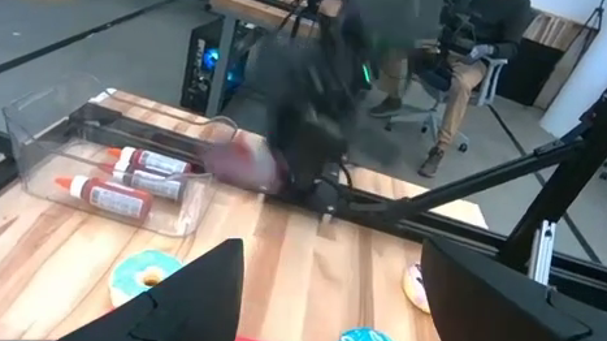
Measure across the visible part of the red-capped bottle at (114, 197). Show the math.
Actual span ≈ 12.5 cm
Edge pixels: (56, 180), (150, 209)
Span in the image = sqrt((150 - 56)^2 + (209 - 180)^2) = 98 px
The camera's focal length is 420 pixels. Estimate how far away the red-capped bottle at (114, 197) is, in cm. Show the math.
Depth = focal length * actual span / span in the image = 420 * 12.5 / 98 = 53.6 cm
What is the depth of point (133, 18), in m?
3.82
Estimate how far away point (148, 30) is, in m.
3.68
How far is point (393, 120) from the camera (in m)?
3.26
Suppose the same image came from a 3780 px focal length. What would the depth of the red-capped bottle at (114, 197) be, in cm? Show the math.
Depth = focal length * actual span / span in the image = 3780 * 12.5 / 98 = 482.1 cm
